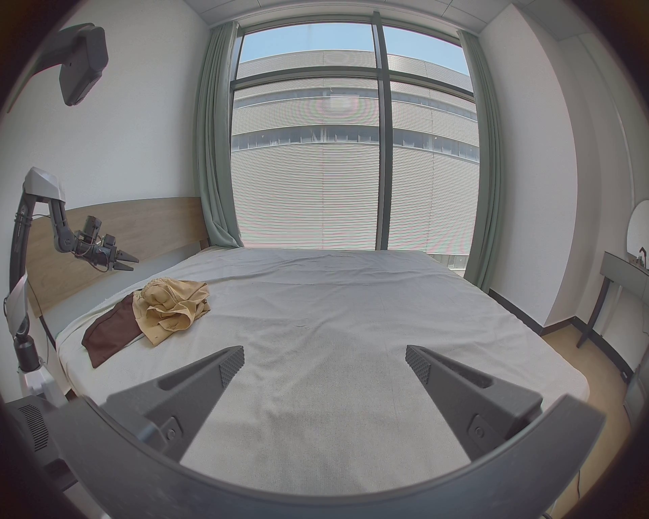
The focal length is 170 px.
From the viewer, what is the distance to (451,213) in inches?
52.58

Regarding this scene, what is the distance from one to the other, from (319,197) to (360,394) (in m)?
1.414

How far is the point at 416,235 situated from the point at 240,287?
1.410 m

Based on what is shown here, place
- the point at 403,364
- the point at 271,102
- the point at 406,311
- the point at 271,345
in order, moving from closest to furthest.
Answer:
the point at 403,364 → the point at 271,345 → the point at 406,311 → the point at 271,102

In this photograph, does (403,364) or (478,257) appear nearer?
(403,364)

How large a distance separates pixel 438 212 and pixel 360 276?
1066 millimetres

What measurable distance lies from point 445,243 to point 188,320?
1.865 meters

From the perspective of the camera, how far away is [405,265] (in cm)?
105.8

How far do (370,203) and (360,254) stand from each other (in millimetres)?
500

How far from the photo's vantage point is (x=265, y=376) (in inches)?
13.58

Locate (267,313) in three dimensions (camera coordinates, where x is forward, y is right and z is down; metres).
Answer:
(0.585, -0.198, 0.189)

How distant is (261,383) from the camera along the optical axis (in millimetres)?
327

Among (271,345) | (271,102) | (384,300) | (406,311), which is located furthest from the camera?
(271,102)

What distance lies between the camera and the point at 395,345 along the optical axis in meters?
0.425

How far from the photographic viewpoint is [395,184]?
51.76 inches

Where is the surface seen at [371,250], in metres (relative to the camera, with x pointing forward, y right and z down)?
(1.411, 0.393, -0.078)

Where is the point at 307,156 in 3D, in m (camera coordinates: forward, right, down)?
(1.352, -0.145, -0.877)

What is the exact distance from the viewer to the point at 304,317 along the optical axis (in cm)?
56.3

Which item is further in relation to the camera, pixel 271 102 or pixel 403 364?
pixel 271 102

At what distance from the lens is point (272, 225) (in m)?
1.512

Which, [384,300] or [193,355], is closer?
[193,355]

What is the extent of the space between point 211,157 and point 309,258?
1208 millimetres

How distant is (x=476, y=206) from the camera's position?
128.7cm
